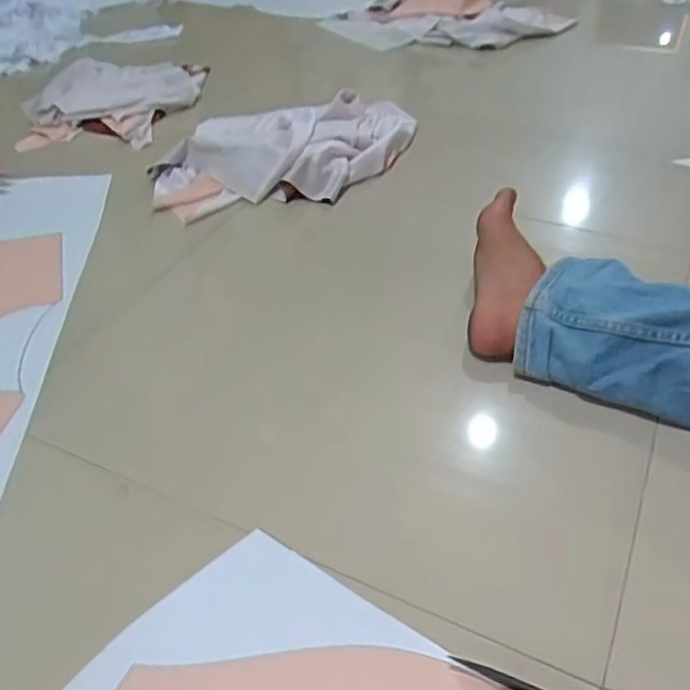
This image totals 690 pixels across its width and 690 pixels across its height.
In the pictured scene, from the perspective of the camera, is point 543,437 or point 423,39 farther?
point 423,39

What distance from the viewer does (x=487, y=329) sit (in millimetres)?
731

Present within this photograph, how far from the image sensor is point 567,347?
66.5 centimetres

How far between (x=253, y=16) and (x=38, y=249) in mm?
1202

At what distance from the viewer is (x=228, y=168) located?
41.45 inches

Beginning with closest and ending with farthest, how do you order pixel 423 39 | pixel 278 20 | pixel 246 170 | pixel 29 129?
pixel 246 170, pixel 29 129, pixel 423 39, pixel 278 20

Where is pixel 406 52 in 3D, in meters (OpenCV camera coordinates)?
(0.147, -0.703, 1.625)

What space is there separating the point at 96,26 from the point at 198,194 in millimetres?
1254

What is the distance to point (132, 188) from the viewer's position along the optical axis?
1046 mm

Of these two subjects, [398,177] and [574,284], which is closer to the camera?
[574,284]

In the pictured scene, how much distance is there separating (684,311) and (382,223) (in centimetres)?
48.5

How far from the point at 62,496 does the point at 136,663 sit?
0.655 ft

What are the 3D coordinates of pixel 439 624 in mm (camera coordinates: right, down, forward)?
(71, 210, 510)

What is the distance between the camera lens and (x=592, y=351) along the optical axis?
645 mm

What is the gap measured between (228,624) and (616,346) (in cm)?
42.6

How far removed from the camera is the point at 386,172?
1.061 meters

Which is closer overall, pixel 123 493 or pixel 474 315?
pixel 123 493

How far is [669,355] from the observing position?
2.063 feet

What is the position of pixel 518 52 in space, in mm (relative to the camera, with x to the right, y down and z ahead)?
(421, -710, 1640)

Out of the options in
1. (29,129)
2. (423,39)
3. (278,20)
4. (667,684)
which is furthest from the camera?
(278,20)

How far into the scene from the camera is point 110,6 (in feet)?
6.579

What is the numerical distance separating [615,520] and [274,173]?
0.689 meters

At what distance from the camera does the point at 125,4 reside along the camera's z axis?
201.0cm
